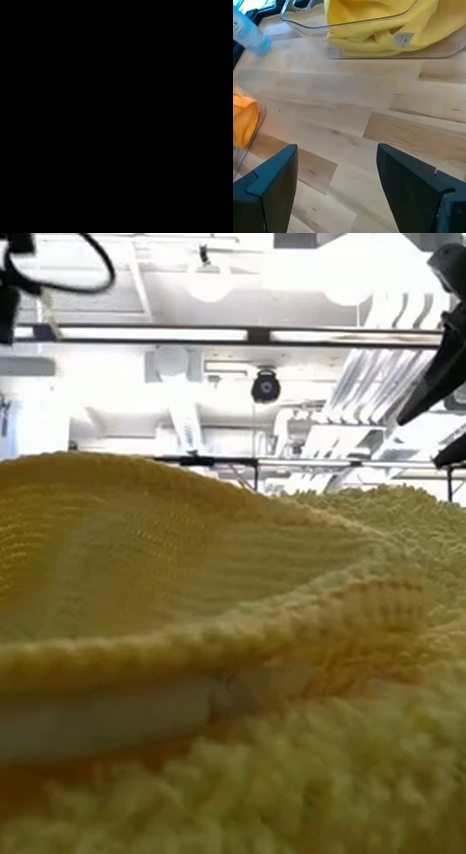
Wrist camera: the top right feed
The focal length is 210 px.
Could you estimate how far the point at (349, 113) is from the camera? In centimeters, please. It's about 31.2 cm away.
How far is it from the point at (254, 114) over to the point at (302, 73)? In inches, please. I'd say 4.9 in.
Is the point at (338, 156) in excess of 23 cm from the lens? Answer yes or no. yes
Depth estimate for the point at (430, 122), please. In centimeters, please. Approximately 25.5 cm.
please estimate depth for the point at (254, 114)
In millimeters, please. That's 391 mm.
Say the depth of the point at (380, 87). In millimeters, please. Looks like 306 mm.
